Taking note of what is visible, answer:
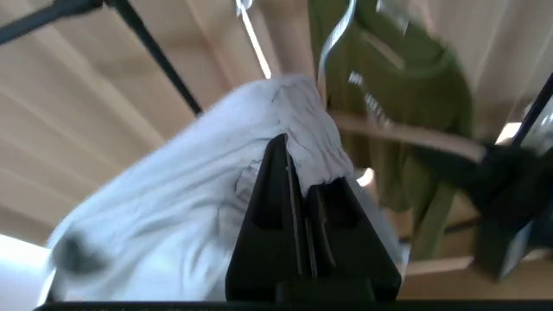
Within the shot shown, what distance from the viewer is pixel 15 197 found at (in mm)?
1066

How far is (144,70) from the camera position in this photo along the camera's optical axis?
73.2 centimetres

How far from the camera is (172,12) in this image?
0.611 metres

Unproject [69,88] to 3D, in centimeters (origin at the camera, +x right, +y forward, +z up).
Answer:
(-54.0, 74.0, 17.8)

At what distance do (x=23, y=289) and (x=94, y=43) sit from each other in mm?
1337

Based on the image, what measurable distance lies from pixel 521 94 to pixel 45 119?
4.910ft

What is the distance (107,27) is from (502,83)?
113.4 centimetres

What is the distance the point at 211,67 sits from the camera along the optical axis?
2.432 ft

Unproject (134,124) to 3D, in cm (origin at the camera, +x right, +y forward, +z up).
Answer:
(-43.5, 88.1, 9.7)

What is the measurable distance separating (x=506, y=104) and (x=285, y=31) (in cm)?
84.2

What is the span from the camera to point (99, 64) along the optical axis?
69.6cm

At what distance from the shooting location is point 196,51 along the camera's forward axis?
697mm

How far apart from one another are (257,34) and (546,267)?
117.3 centimetres

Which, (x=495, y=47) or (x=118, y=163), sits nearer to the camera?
(x=495, y=47)

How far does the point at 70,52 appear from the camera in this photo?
2.168 feet

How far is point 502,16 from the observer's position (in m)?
0.699

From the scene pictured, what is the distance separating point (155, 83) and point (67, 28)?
21.9cm

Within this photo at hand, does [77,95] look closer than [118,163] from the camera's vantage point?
Yes

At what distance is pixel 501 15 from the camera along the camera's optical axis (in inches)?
27.32

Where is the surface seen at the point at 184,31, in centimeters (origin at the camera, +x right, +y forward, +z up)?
(-20.5, 65.0, 28.9)
